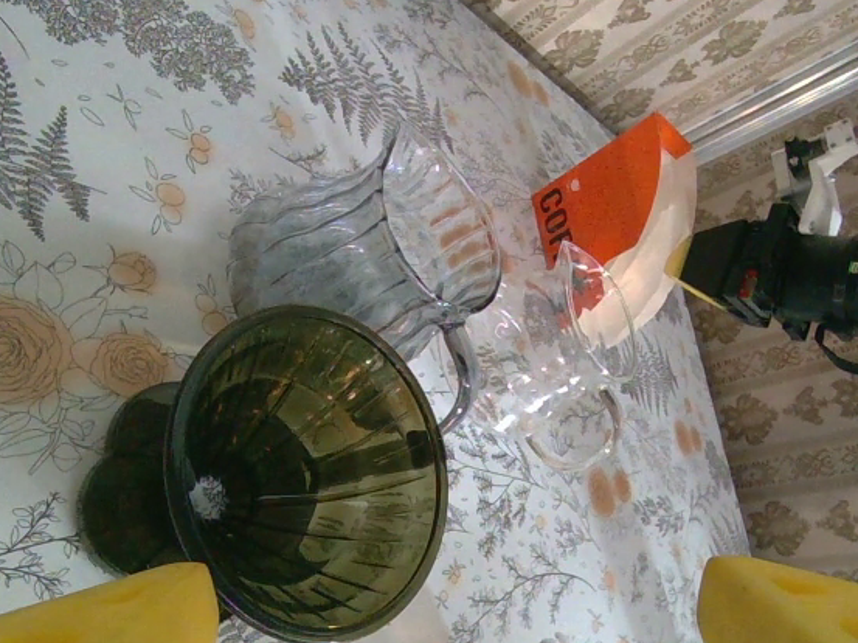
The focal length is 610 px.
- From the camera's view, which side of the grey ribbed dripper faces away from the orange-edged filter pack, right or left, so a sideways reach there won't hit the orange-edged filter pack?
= left
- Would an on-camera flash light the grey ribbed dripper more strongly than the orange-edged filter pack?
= yes
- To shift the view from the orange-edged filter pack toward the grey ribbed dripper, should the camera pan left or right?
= left
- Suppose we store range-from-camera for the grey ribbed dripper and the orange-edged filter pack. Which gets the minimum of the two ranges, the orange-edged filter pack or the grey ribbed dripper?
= the grey ribbed dripper
